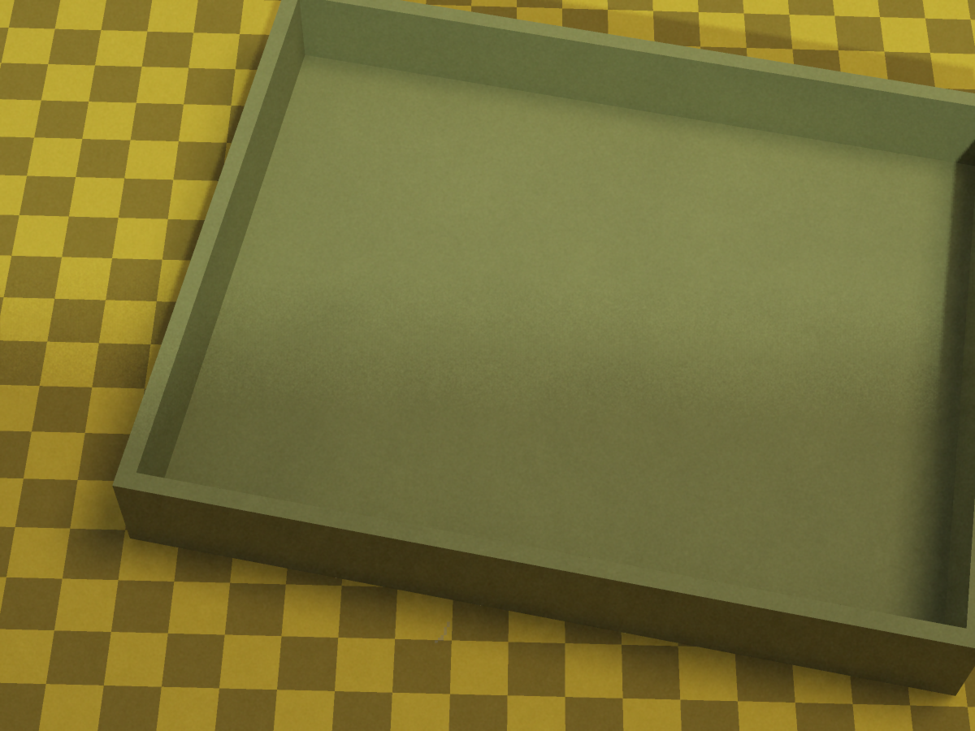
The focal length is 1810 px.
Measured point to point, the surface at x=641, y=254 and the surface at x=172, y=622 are 146 mm apart.
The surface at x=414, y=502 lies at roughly 414 mm from the camera.
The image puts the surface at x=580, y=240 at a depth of 454 mm.
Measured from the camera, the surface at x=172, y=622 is 401 mm away.
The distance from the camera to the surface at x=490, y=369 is 433 mm.
